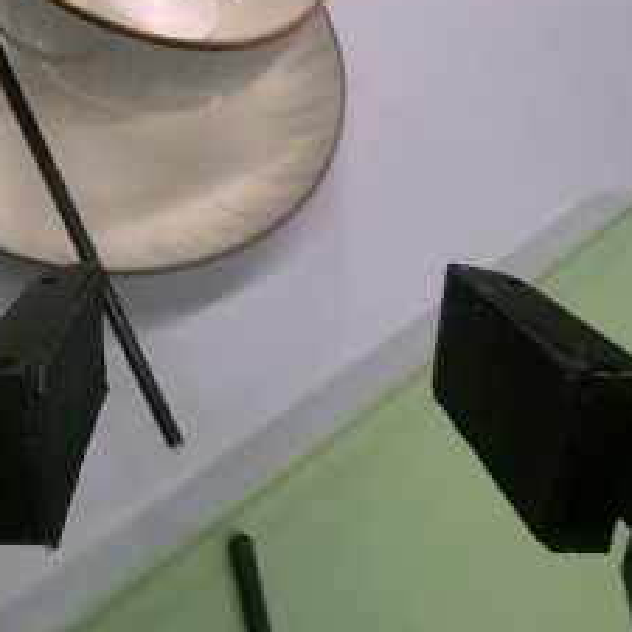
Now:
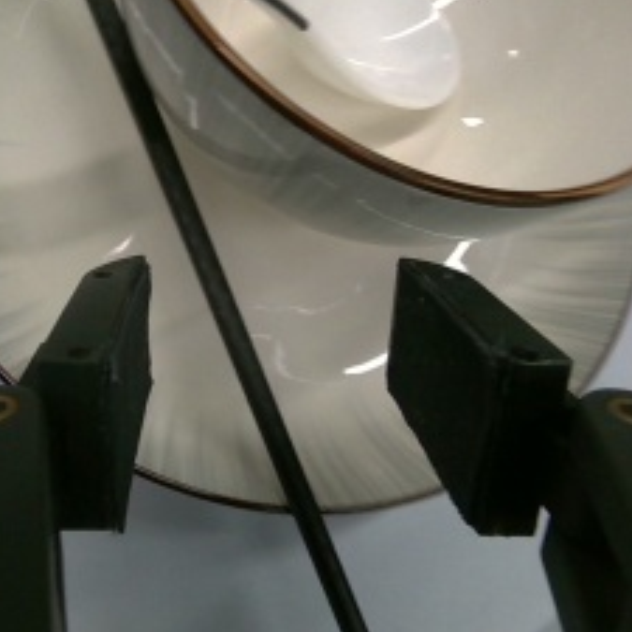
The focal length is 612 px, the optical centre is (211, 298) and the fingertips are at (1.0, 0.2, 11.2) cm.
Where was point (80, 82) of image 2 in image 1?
out of view
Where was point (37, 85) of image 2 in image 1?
out of view
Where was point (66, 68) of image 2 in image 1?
out of view
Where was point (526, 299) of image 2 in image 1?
[280, 147]
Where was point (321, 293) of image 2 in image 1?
[131, 166]
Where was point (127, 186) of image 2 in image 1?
out of view
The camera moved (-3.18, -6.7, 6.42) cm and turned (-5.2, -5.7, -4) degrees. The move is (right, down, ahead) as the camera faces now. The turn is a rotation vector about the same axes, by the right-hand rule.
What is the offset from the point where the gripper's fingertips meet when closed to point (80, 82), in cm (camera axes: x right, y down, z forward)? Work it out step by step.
Match in image 1: out of view, so can't triangulate
Depth by eye ~ 15.0 cm
Right of the camera = (x - centre x) * depth / focal length = (80 - 211) * 15.0 / 612 = -3.2 cm
Down from the camera = (y - centre y) * depth / focal length = (82 - 298) * 15.0 / 612 = -5.3 cm
Offset = (right, down, depth) - fingertips = (-3.2, -5.3, 15.0) - (1.0, 0.2, 11.2) = (-4.2, -5.5, 3.8) cm
Between the fingers? no
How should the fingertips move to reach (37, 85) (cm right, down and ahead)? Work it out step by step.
Match in image 1: out of view, so can't triangulate
Depth by eye ~ 14.5 cm
Right of the camera = (x - centre x) * depth / focal length = (37 - 211) * 14.5 / 612 = -4.1 cm
Down from the camera = (y - centre y) * depth / focal length = (85 - 298) * 14.5 / 612 = -5.0 cm
Offset = (right, down, depth) - fingertips = (-4.1, -5.0, 14.5) - (1.0, 0.2, 11.2) = (-5.1, -5.2, 3.3) cm
Between the fingers? no
